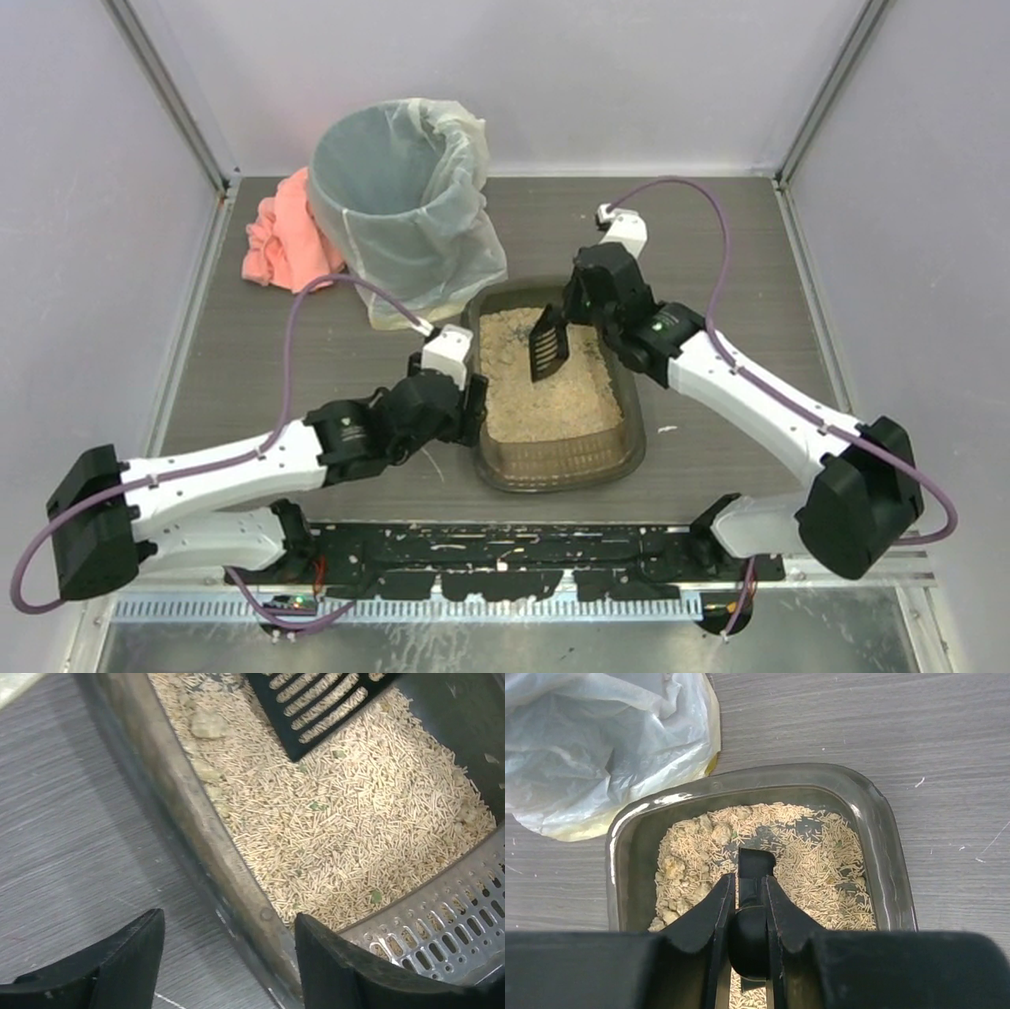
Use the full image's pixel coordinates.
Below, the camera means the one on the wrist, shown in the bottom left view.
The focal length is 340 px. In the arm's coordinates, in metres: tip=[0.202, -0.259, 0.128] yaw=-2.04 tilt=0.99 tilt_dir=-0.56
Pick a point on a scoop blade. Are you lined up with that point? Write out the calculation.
Scoop blade: pixel (318, 707)
Spot straight below the gripper: (216, 917)
Offset right in the picture ~ 0.070 m
Offset up in the picture ~ 0.147 m
Picture right, in the arm's axes = (cos(yaw), sin(yaw)) = (cos(-2.04), sin(-2.04)) = (-0.452, -0.892)
Picture up, in the arm's axes = (-sin(yaw), cos(yaw)) = (0.892, -0.452)
Move = offset right * picture right + offset up * picture up = 0.070 * (-0.452, -0.892) + 0.147 * (0.892, -0.452) = (0.099, -0.129) m
Target = tip + move = (0.202, -0.259) + (0.099, -0.129) = (0.301, -0.388) m
Distance to move = sqrt(0.099**2 + (-0.129)**2) = 0.163 m
Lined up (within 0.02 m)? 0.163 >= 0.02, so no
